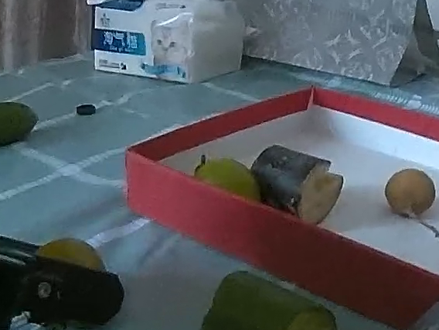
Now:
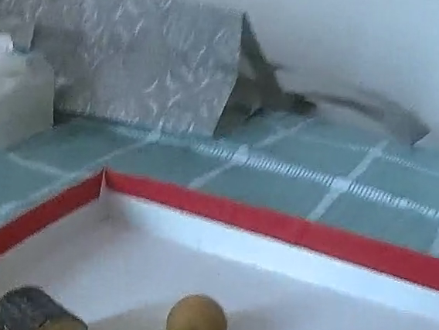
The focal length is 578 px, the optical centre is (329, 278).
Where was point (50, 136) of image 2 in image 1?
[238, 77]
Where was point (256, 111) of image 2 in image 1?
[420, 75]
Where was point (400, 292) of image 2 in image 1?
out of view
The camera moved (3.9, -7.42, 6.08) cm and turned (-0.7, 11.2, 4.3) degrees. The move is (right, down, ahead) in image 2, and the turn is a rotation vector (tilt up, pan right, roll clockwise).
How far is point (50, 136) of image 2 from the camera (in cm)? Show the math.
Match in image 1: (238, 77)
Lens distortion: too large to triangulate
Estimated depth ≈ 47.4 cm
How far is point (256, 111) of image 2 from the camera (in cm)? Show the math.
Match in image 1: (420, 75)
Lens distortion: too large to triangulate
Estimated depth ≈ 59.3 cm
